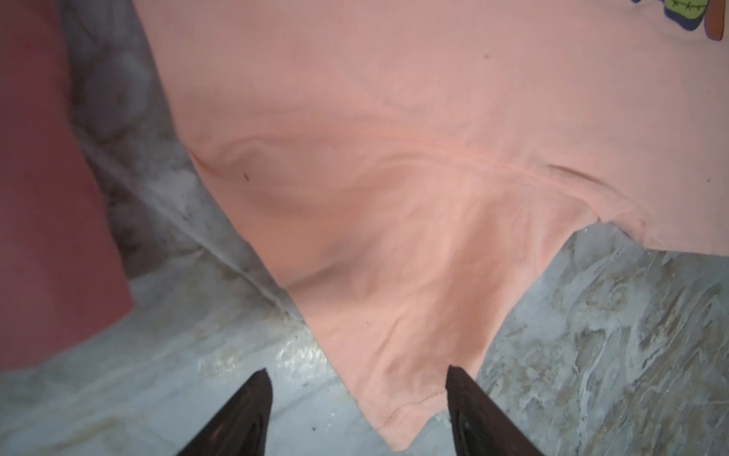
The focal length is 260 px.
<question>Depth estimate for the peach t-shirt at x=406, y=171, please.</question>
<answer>139 mm.</answer>
